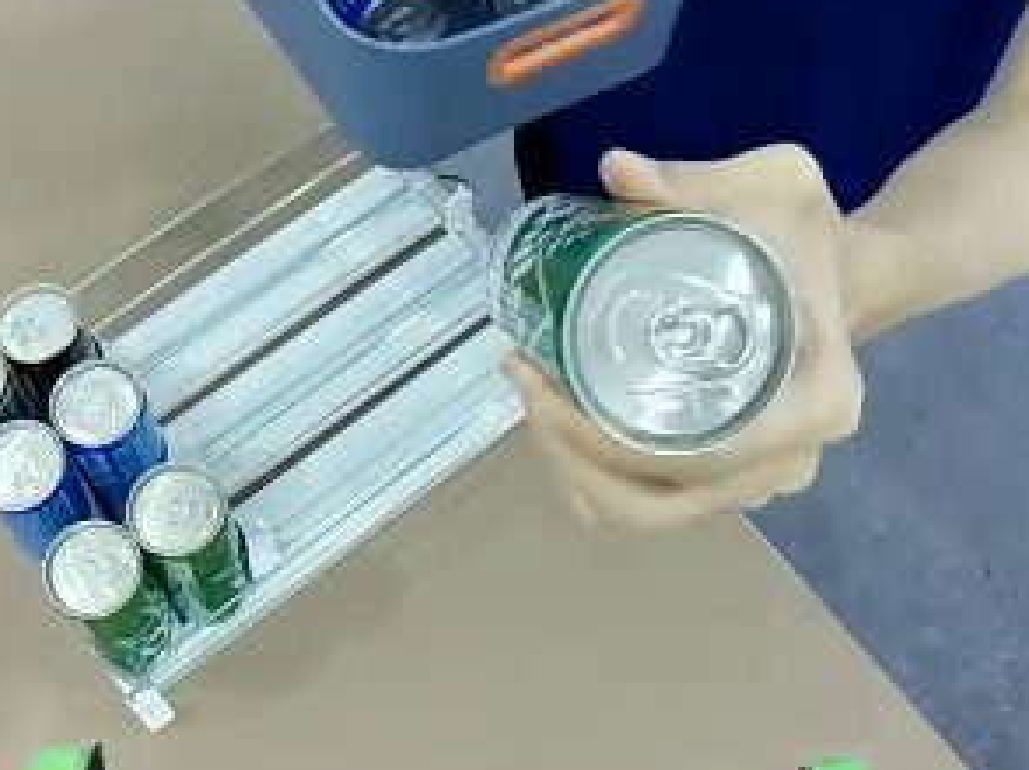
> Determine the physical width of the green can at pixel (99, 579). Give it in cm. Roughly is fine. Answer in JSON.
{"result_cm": 4}
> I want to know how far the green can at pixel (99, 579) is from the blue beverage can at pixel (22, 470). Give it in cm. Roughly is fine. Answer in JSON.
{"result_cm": 8}
